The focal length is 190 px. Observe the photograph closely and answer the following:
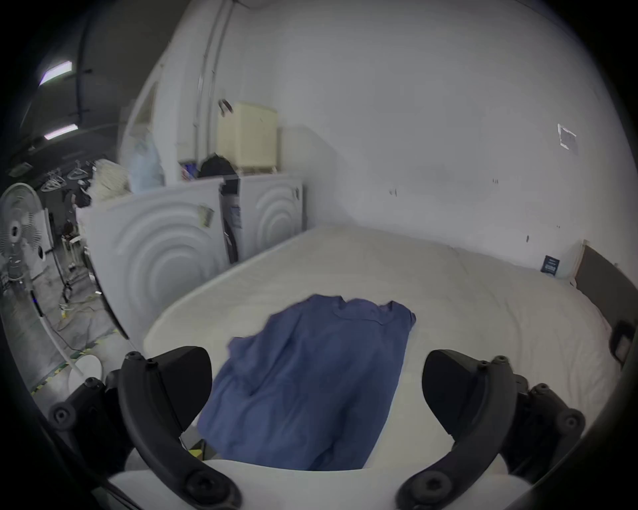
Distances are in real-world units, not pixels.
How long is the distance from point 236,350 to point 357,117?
1335 millimetres

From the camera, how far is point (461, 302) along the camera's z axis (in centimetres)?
47.3

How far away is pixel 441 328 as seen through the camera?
1.271 ft

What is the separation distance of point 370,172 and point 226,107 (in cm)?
102.5

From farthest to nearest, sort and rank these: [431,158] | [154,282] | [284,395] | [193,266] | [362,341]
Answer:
[431,158] → [193,266] → [154,282] → [362,341] → [284,395]

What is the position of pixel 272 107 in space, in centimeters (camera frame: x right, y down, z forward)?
(-39.2, -124.3, 122.8)

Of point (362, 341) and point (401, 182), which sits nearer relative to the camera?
point (362, 341)

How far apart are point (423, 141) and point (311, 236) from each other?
870 mm

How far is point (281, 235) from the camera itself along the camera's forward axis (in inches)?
44.70

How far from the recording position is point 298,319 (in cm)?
41.8

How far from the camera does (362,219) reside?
1240mm

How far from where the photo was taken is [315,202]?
1.369 meters

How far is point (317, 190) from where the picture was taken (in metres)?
1.326

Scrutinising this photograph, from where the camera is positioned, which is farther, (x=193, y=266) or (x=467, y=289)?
(x=193, y=266)

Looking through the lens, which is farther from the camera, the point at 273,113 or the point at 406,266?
the point at 273,113

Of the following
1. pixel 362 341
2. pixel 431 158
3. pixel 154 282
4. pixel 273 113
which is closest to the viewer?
pixel 362 341

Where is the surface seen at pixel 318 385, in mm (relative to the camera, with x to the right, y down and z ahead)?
(-2, 226, 282)

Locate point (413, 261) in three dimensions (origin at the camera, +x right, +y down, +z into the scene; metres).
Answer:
(0.388, 0.022, 0.723)

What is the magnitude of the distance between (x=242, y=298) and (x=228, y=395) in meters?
0.284

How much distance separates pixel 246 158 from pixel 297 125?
51.4cm

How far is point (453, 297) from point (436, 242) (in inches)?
22.58

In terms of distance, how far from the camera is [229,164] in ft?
3.070

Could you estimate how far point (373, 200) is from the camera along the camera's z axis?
3.794ft
